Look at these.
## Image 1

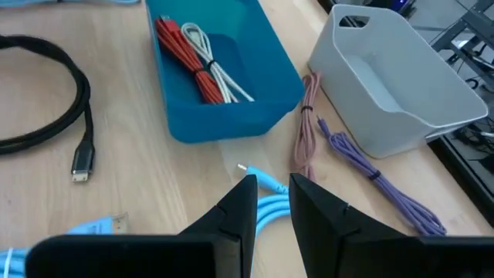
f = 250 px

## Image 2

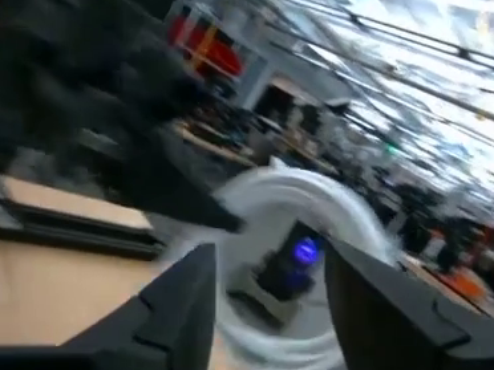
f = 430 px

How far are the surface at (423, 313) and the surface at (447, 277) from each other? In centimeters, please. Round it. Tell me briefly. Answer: Just about 285 cm.
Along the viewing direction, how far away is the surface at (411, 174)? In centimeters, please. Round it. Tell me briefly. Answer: Close to 475 cm.
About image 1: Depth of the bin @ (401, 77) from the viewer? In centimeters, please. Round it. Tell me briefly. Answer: The bin @ (401, 77) sits about 37 cm away.
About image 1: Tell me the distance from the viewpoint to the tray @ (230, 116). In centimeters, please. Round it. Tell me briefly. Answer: Somewhere near 21 cm.
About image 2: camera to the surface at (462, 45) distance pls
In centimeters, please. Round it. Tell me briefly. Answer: I'd say 423 cm.
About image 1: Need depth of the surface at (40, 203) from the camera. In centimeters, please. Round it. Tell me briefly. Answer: The surface at (40, 203) sits about 18 cm away.
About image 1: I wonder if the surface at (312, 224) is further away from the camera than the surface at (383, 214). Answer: No.
